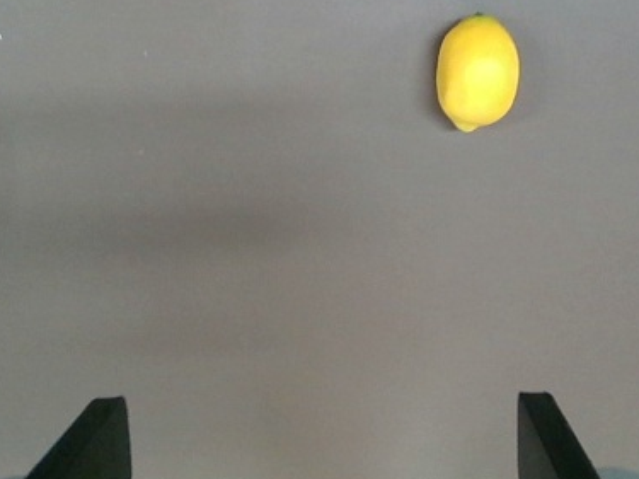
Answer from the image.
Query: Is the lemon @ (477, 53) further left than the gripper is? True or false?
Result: false
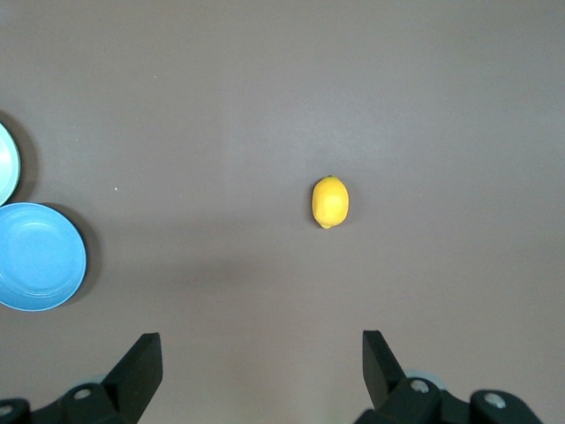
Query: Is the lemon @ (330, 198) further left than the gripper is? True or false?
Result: false
